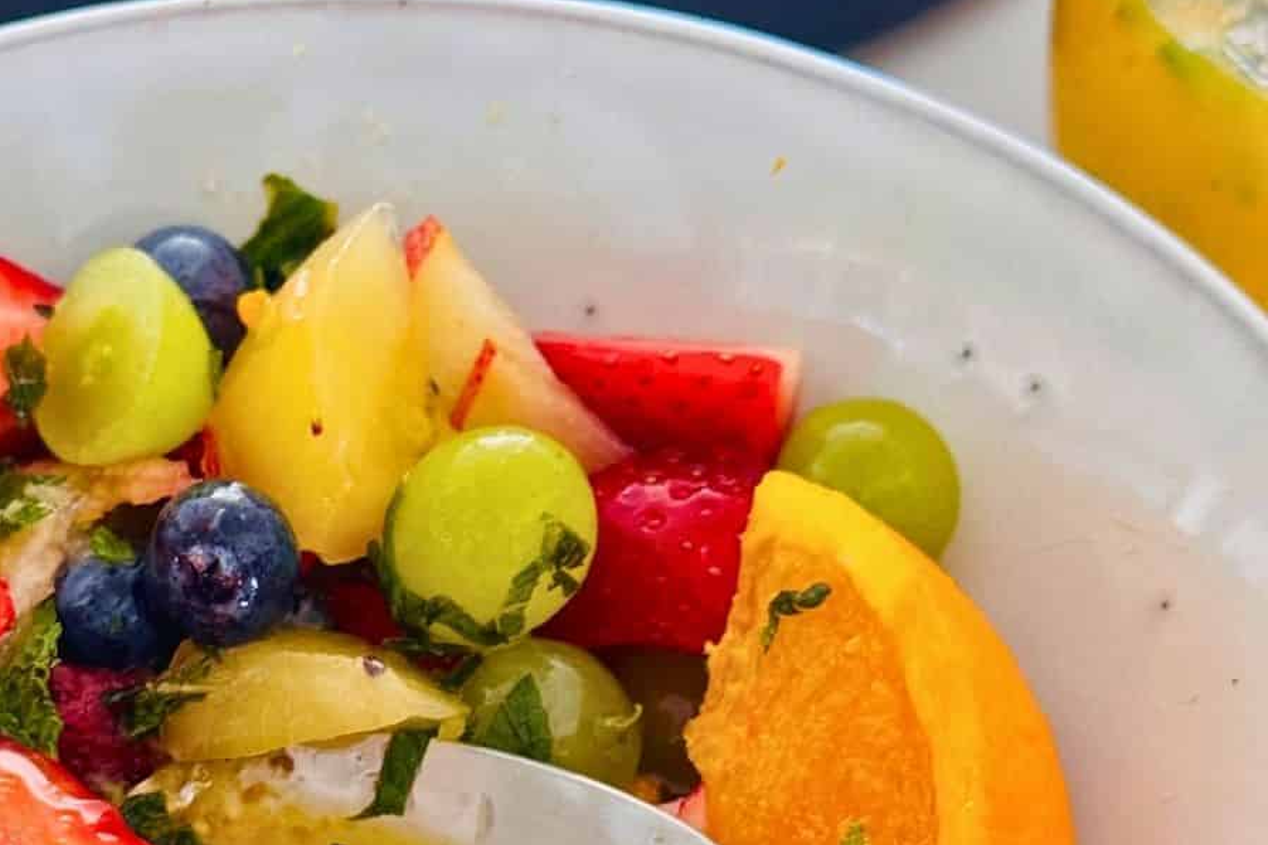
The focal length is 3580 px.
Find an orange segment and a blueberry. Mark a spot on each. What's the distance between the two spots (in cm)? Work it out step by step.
Orange segment: pixel (889, 777), depth ≈ 32.4 cm
Blueberry: pixel (224, 564), depth ≈ 32.9 cm
Difference in the image plane ≈ 6.4 cm
Depth difference = 32.9 - 32.4 = 0.5 cm
Total distance = sqrt(difference in the image plane^2 + depth difference^2) = sqrt(6.4^2 + 0.5^2) = 6.4 cm
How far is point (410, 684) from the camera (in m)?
0.337
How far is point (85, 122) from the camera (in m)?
0.366
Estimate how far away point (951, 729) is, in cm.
32.0
